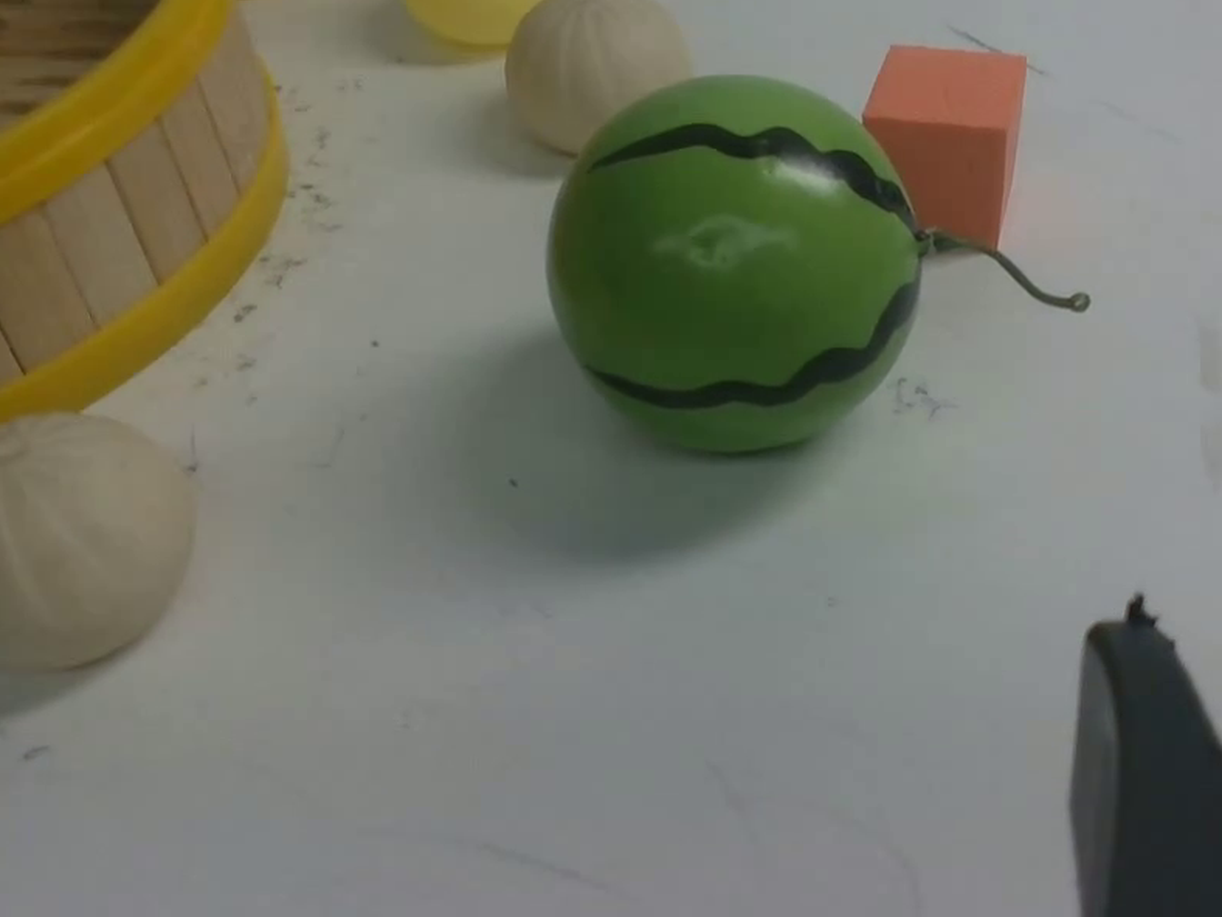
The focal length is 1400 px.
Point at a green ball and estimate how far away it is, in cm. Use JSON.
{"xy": [735, 253], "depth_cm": 24.8}
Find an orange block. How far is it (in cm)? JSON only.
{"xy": [942, 117], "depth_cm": 31.7}
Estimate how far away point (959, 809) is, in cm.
23.5
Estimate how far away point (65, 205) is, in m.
0.298
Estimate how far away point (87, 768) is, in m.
0.254
